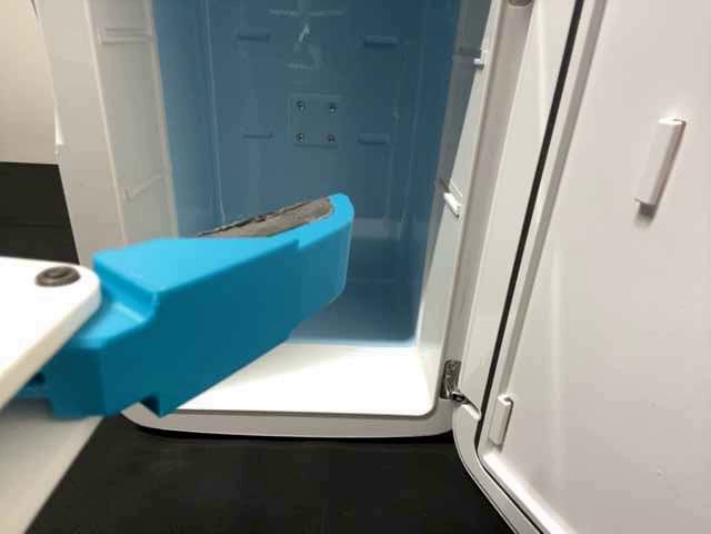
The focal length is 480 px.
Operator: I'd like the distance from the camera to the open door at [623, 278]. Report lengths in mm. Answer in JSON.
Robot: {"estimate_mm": 223}
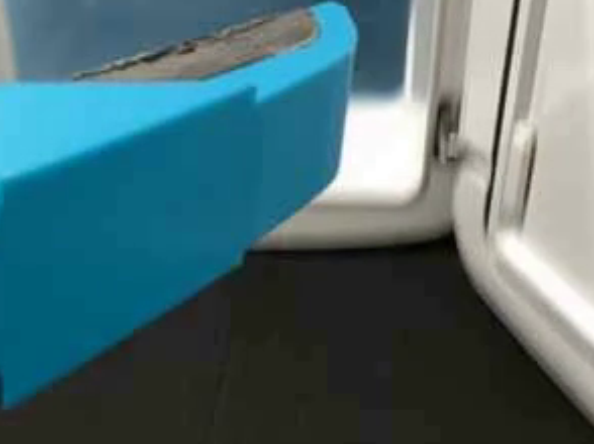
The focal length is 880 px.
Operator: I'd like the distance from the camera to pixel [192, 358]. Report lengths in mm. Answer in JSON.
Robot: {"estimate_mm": 355}
